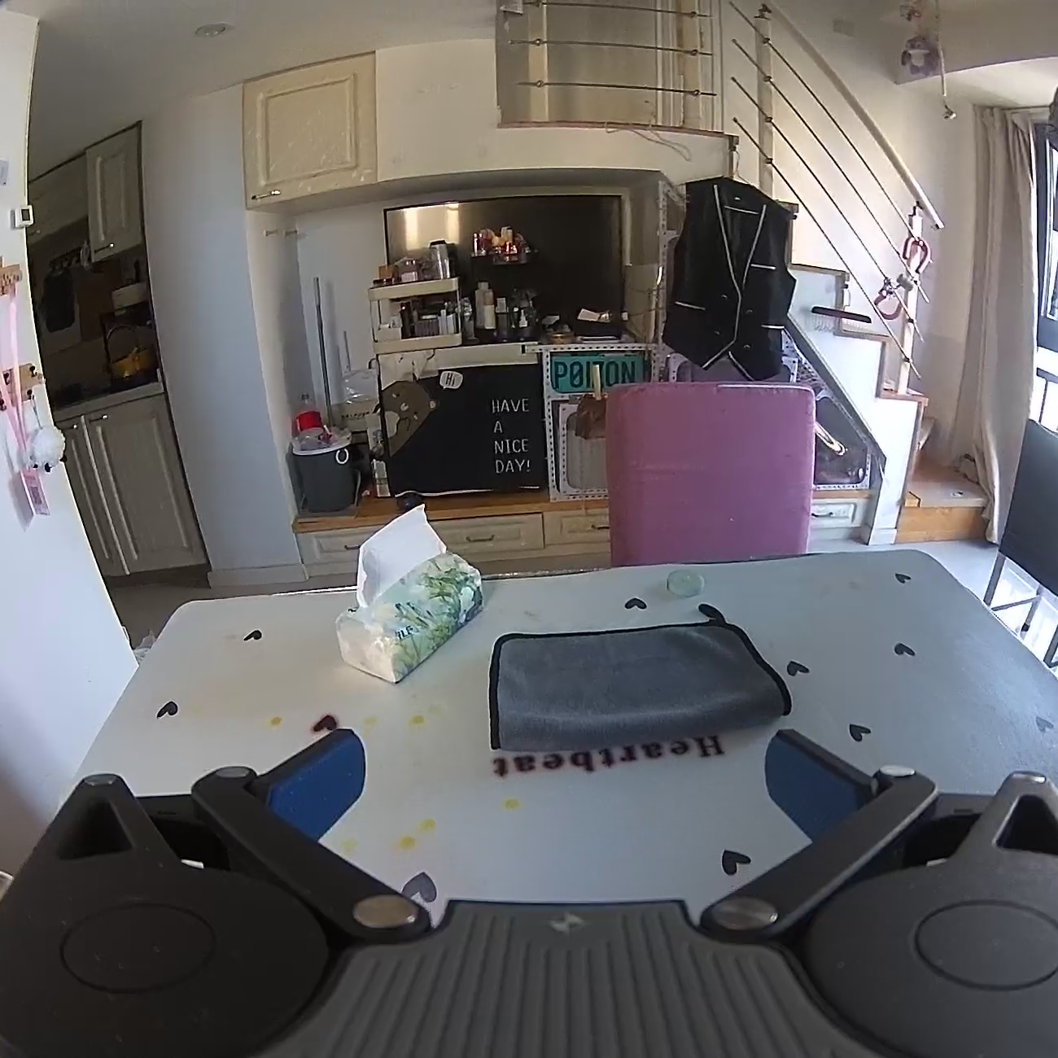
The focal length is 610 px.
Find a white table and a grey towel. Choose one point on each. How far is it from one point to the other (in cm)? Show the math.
White table: at (933, 649), depth ≈ 66.4 cm
Grey towel: at (632, 686), depth ≈ 62.7 cm
Offset in the image plane ≈ 39.7 cm
Depth offset = 66.4 - 62.7 = 3.7 cm
Distance = sqrt(offset in the image plane^2 + depth offset^2) = sqrt(39.7^2 + 3.7^2) = 39.9 cm
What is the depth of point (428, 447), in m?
2.190
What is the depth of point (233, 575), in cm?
227.3
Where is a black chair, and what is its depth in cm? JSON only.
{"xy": [1055, 521], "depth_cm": 136.7}
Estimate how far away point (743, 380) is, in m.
2.011
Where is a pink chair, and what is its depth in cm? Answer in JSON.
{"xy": [709, 473], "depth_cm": 198.0}
